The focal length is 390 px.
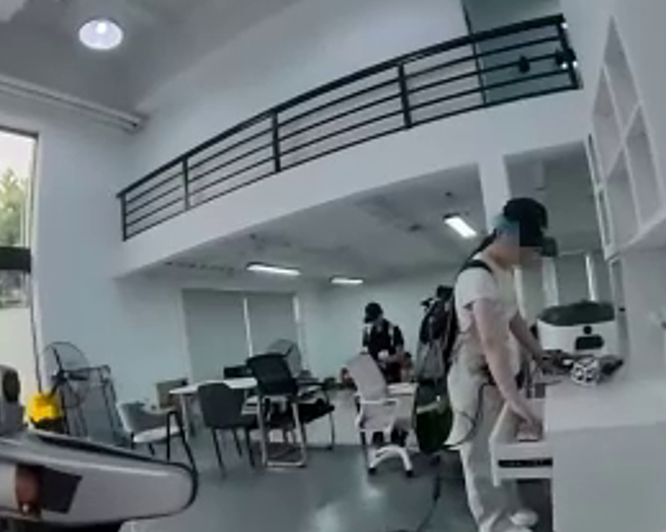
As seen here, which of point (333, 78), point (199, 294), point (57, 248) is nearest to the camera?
point (333, 78)

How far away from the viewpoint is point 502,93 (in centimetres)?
317.7

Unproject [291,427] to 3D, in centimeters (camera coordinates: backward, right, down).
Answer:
(-338.4, -41.2, 145.5)

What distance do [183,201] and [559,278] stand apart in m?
4.66

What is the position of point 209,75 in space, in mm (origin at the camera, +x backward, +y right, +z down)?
(-4944, -1593, -2426)

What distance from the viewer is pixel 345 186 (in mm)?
3690

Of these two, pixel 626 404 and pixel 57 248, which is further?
pixel 57 248

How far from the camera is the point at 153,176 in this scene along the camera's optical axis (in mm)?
5216

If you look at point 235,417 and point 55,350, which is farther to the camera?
point 55,350

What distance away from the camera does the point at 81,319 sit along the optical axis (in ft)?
15.33

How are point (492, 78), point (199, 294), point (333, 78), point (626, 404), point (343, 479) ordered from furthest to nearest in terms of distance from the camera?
point (199, 294), point (333, 78), point (492, 78), point (343, 479), point (626, 404)

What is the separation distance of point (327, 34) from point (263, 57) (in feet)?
2.73

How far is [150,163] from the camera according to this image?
5.35 meters

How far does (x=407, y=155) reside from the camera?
134.33 inches

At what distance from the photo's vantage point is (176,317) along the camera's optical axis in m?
5.80

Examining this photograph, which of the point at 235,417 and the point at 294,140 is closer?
the point at 235,417

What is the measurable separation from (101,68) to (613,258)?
6.44 m

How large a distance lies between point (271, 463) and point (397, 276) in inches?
121.59

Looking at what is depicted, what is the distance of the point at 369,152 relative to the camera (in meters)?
3.61

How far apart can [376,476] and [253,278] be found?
398.9 cm

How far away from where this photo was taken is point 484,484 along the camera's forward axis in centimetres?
145.6

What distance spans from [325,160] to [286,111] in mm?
847

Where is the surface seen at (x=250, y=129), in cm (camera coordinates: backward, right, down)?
(-446.2, -93.1, -152.7)
